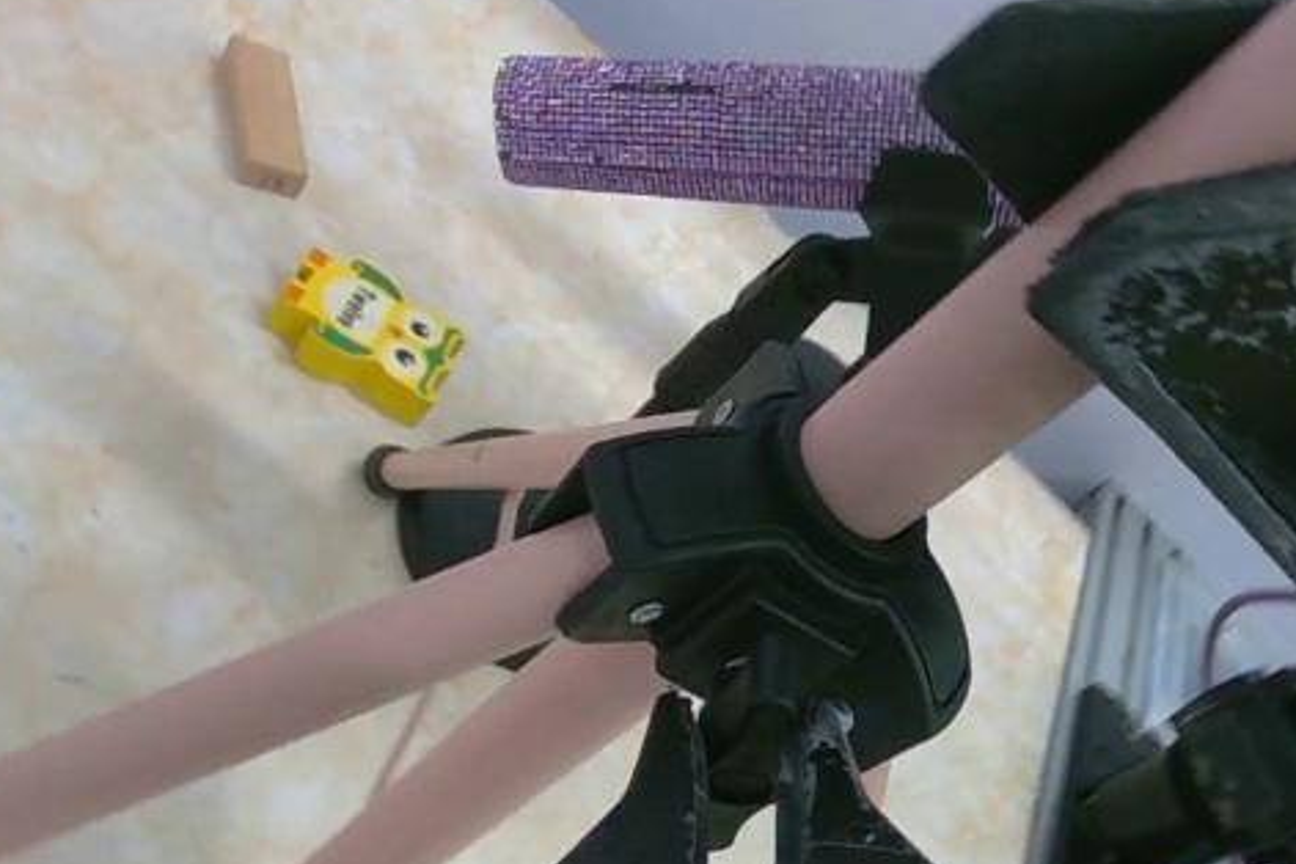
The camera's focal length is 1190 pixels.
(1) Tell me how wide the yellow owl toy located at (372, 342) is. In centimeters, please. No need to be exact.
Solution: 7 cm.
